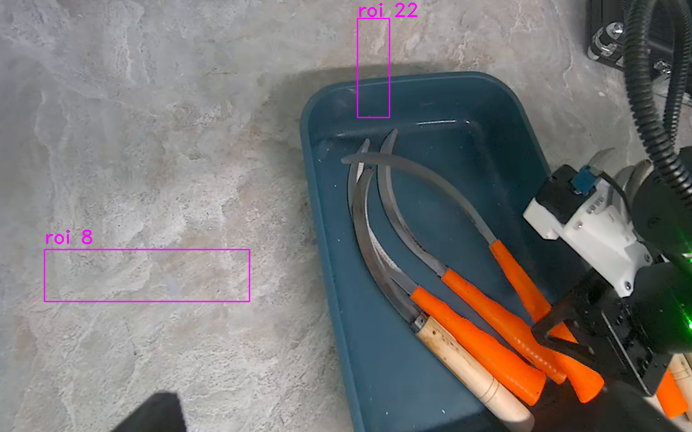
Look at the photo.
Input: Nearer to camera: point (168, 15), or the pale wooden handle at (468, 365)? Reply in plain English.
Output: Looks like the pale wooden handle at (468, 365).
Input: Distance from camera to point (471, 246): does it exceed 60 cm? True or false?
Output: false
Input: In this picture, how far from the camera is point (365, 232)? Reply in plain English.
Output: Somewhere near 43.7 cm.
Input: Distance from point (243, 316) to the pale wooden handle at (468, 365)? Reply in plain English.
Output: The distance is about 20.9 cm.
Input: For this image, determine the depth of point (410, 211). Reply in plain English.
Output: The camera is 45.5 cm from point (410, 211).
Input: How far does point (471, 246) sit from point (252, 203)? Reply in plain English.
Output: Just about 23.0 cm.
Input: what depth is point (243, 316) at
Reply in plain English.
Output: Depth: 40.7 cm.
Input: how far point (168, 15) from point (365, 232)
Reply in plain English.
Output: roughly 32.6 cm
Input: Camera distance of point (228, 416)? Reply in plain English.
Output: I'd say 38.5 cm.
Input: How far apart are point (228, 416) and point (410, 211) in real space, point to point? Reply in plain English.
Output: Looks like 23.9 cm.
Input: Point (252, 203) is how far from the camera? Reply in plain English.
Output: Depth: 43.8 cm.
